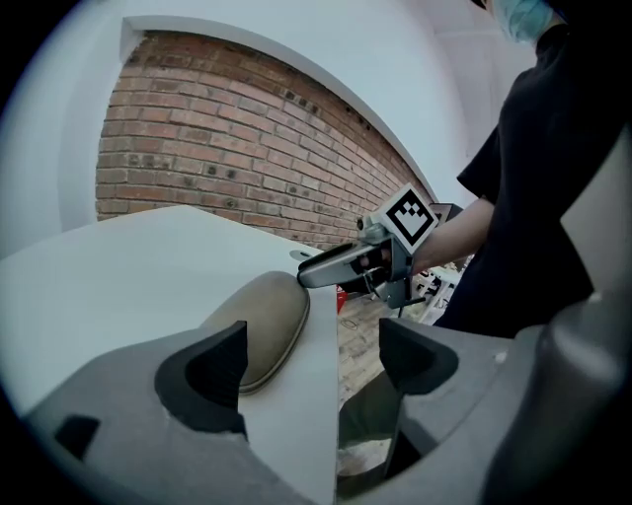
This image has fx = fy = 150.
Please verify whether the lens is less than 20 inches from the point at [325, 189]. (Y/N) N
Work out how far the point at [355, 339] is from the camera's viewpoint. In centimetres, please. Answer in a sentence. Measured from the camera, the point at [355, 339] is 108.6 centimetres away.
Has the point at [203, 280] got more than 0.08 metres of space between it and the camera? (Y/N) Y
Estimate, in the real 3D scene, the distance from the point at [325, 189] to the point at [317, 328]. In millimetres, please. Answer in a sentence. distance from the point at [325, 189] to the point at [317, 328] is roughly 764 millimetres
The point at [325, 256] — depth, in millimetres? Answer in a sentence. The estimated depth of the point at [325, 256] from the camera is 211 millimetres.
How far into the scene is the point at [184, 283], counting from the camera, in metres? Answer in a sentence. The z-distance from the camera to the point at [184, 283] is 0.173 metres.
